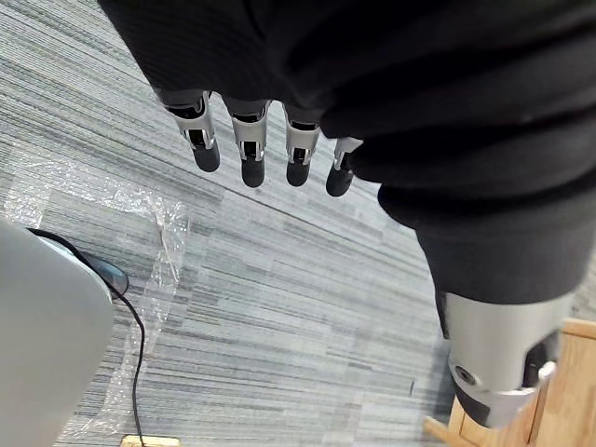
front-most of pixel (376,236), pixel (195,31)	pixel (195,31)
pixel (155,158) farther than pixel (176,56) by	20.0 in
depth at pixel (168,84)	3.3 in
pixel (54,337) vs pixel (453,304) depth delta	3.3 in
